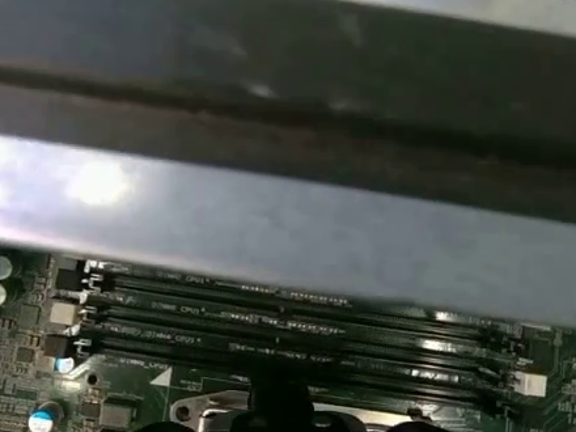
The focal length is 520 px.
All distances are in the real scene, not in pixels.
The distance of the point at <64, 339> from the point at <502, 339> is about 5.5 in.
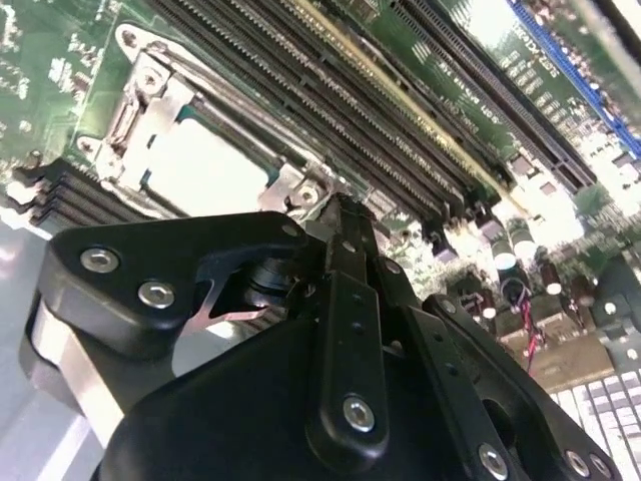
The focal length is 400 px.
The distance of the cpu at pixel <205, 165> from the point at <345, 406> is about 4.6 in.
